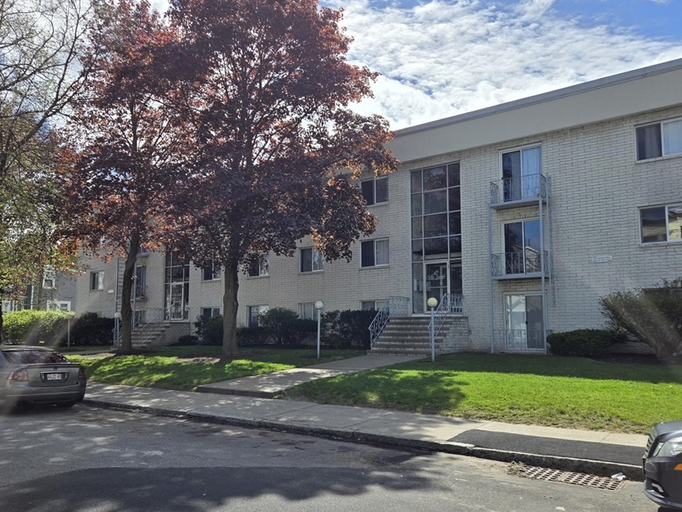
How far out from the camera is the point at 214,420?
10672 mm

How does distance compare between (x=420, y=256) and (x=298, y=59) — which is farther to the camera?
(x=420, y=256)

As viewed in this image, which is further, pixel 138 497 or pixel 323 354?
pixel 323 354

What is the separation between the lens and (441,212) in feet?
79.2

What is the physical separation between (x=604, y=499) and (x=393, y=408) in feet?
18.2

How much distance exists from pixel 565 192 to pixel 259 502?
18091 mm

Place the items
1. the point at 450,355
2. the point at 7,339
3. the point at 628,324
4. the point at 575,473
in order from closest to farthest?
the point at 575,473
the point at 628,324
the point at 450,355
the point at 7,339

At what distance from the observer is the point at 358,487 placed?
19.8ft

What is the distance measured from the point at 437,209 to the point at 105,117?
13601 mm

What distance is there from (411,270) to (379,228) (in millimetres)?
2550

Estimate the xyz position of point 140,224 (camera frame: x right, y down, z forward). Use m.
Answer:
(-6.97, -1.09, 20.06)

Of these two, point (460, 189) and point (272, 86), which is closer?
point (272, 86)

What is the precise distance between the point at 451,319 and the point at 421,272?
3199 millimetres

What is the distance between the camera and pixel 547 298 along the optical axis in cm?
2062

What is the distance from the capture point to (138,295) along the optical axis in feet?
120

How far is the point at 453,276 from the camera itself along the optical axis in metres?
23.6

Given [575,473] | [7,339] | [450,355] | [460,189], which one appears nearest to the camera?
[575,473]

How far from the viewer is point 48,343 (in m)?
34.7

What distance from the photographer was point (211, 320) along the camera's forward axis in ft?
95.9

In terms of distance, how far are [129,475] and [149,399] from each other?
701 cm

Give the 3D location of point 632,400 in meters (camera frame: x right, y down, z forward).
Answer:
(5.09, 2.52, 10.15)

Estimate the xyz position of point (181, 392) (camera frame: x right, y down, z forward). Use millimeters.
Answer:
(-3928, 3368, 14118)

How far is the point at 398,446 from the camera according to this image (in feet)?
27.6
